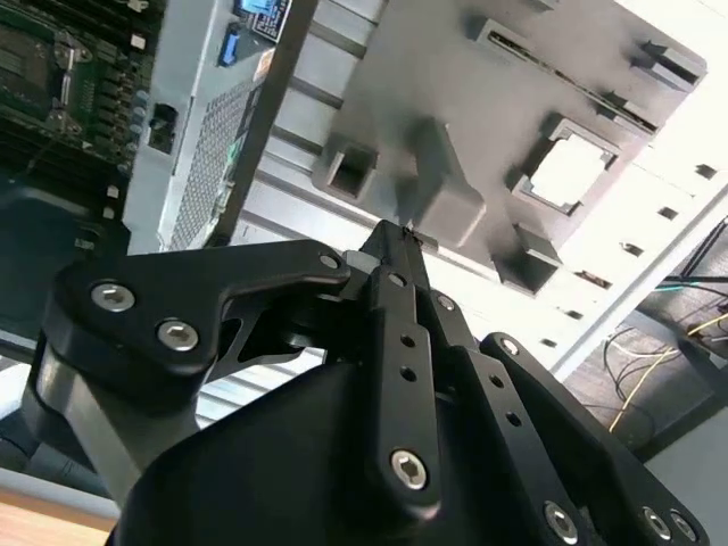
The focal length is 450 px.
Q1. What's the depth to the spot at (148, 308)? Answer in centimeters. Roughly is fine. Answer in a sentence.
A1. The camera sees the spot at (148, 308) at a depth of 7 cm.

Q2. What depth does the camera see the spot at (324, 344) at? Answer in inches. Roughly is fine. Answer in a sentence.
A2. The z-distance from the camera to the spot at (324, 344) is 4 in.

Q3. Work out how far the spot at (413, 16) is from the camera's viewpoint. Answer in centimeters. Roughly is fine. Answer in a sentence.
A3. Seen from the camera, the spot at (413, 16) lies at a depth of 30 cm.

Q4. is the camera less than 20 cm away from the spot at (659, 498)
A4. yes

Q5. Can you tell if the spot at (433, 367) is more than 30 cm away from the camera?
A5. no

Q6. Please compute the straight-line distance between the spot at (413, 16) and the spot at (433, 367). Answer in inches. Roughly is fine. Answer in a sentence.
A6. Measured point to point, the spot at (413, 16) and the spot at (433, 367) are 11 in apart.

